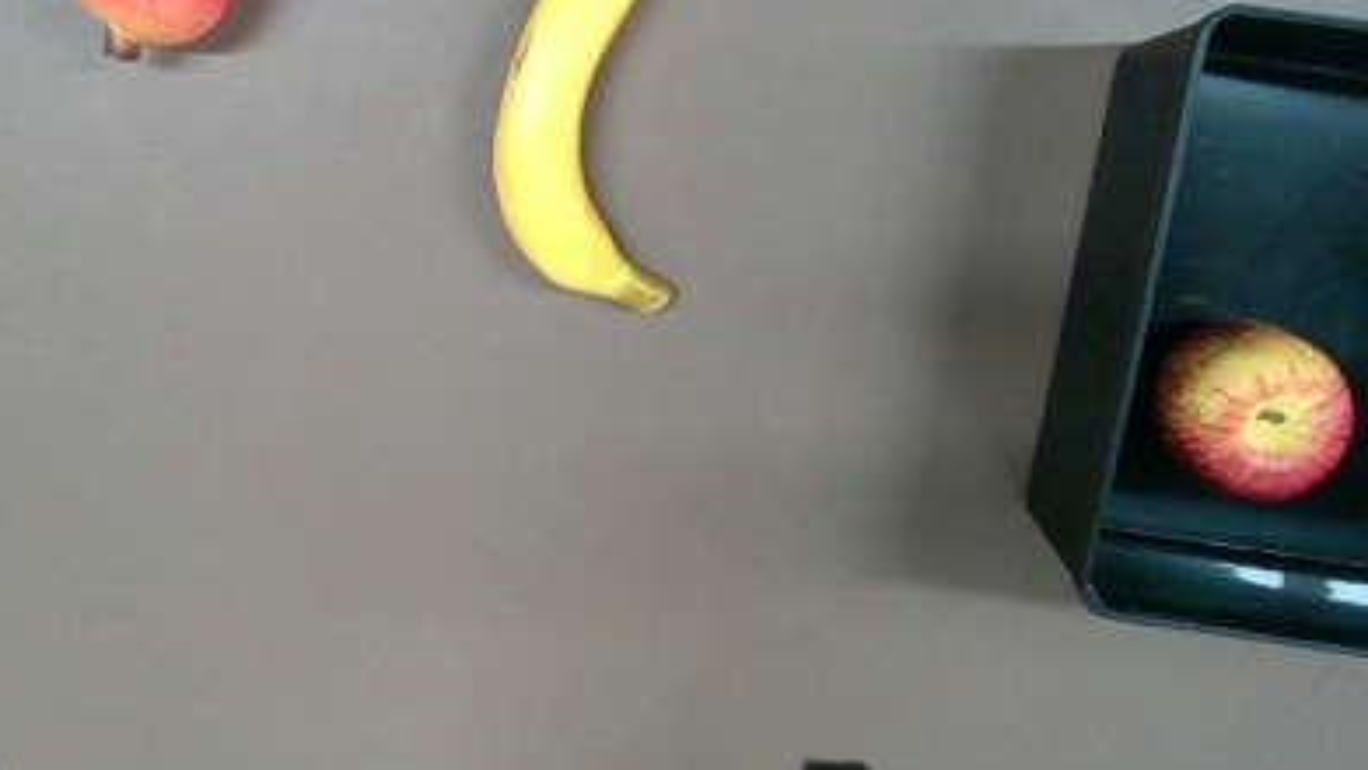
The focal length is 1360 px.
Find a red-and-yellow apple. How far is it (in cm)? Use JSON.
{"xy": [1254, 411], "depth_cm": 55.3}
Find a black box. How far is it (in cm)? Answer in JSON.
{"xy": [1103, 306], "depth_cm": 56.3}
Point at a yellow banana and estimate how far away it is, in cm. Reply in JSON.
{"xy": [568, 96], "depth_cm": 58.7}
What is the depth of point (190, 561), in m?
0.674
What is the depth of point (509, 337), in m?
0.644
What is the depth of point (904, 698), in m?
0.655
